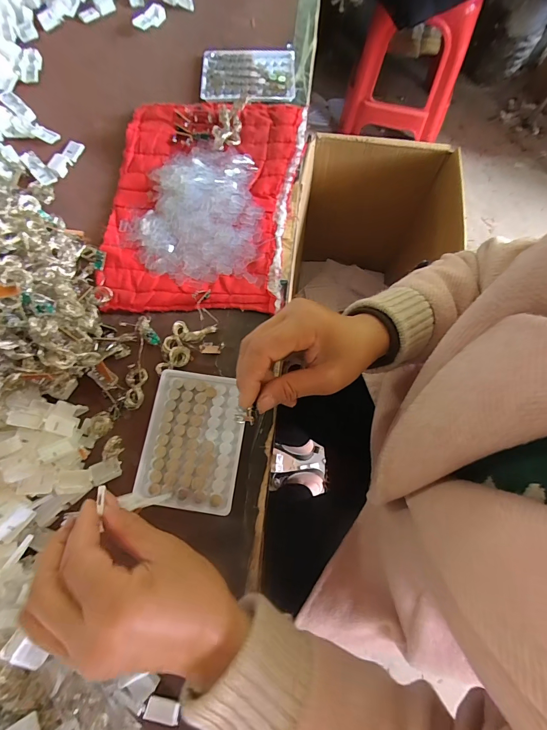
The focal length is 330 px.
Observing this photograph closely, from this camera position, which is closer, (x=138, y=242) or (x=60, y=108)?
(x=138, y=242)

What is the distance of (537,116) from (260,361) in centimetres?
192.8

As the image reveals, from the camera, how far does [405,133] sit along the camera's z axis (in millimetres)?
1311

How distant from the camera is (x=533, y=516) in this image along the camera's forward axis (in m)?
0.181

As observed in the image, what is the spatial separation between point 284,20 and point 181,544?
839 mm

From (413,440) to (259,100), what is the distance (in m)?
0.491

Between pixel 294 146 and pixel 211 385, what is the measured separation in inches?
13.12

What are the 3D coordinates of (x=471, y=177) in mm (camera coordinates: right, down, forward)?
(772, -730, 1308)

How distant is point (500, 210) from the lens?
49.68 inches

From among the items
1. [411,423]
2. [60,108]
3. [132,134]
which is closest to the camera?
[411,423]

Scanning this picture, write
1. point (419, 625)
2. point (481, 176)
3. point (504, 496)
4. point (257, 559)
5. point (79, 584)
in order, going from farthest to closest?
point (481, 176), point (419, 625), point (257, 559), point (504, 496), point (79, 584)

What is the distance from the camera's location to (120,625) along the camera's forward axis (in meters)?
0.165

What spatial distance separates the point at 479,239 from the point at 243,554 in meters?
1.379

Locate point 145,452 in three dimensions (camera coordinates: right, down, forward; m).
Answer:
(-0.128, 0.087, 0.333)

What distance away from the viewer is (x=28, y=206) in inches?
14.54

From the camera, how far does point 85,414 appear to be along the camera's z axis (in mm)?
349

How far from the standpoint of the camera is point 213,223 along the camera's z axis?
15.79 inches

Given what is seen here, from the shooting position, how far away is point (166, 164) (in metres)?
0.430

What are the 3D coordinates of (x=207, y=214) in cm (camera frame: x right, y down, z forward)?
(-7.8, -18.0, 40.0)

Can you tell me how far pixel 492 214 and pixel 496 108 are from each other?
63.7 centimetres

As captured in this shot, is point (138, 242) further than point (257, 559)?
Yes

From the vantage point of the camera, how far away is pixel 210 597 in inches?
8.06
